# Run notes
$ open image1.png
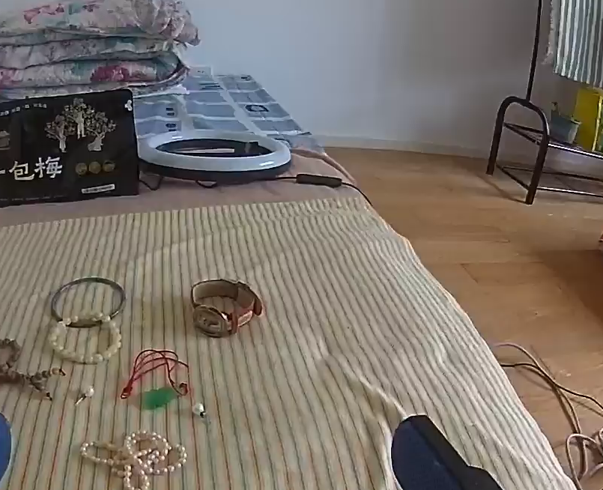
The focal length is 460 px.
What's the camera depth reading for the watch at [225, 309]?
16.0 inches from the camera.
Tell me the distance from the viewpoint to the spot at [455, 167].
79.7 inches or so.
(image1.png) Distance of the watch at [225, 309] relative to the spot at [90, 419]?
Around 6.4 inches, point to point.
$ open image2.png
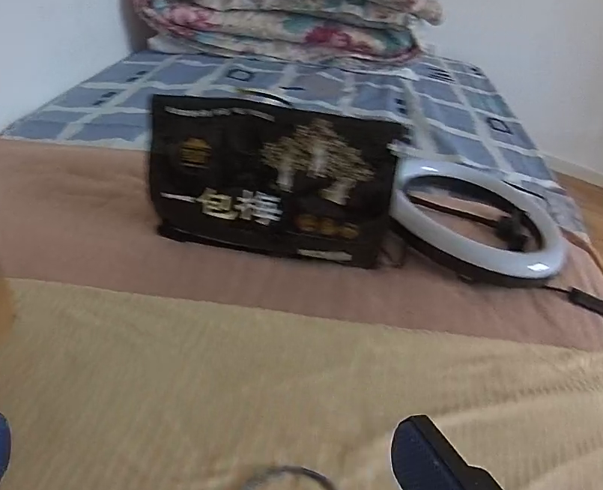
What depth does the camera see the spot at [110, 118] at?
About 28.5 inches from the camera.
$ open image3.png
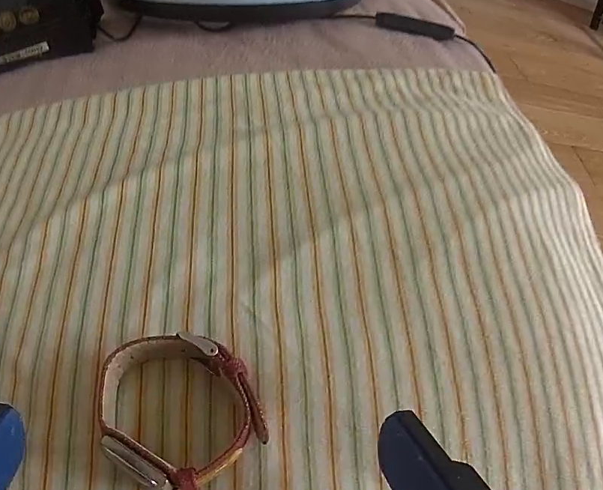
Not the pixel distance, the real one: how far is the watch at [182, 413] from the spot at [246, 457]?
Roughly 1.2 inches.
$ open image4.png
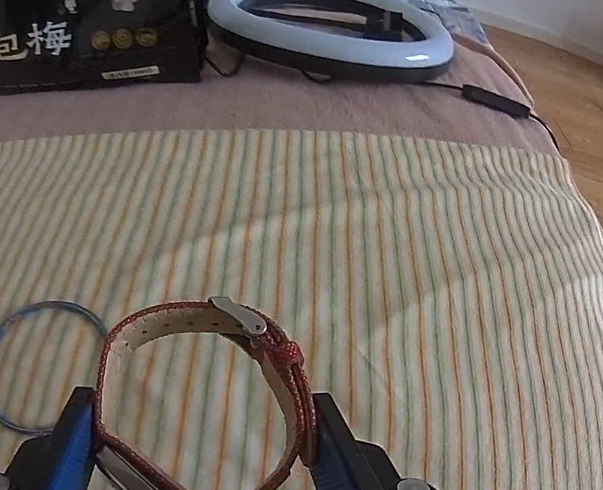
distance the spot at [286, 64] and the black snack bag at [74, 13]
Straight line: 7.1 inches.
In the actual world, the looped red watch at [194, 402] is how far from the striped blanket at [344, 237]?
Just about 4.8 inches.
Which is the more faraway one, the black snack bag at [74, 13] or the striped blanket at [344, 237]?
the black snack bag
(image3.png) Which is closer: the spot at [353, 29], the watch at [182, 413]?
The watch at [182, 413], I think.
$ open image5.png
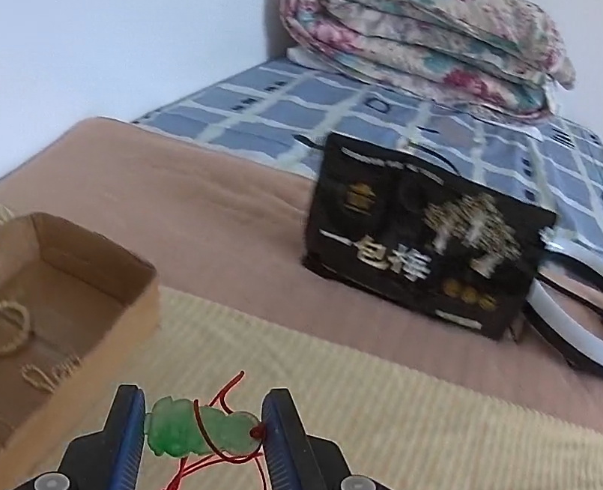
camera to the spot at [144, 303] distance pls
13.3 inches.
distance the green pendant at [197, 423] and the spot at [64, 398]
I get 8.1 inches.
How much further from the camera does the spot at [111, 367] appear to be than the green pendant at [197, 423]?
Just about 8.1 inches.
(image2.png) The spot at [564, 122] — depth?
That's 59.1 inches.
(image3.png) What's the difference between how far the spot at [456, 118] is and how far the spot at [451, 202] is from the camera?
by 1.8 inches
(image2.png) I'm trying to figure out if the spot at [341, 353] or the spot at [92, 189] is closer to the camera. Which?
The spot at [341, 353], it seems.
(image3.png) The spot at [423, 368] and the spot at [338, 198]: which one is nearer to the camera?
The spot at [423, 368] is in front.
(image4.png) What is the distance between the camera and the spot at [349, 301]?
Somewhere near 9.1 inches.
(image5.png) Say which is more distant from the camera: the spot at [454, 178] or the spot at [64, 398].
The spot at [454, 178] is the farther one.
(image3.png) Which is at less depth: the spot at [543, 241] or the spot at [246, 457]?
The spot at [246, 457], it seems.
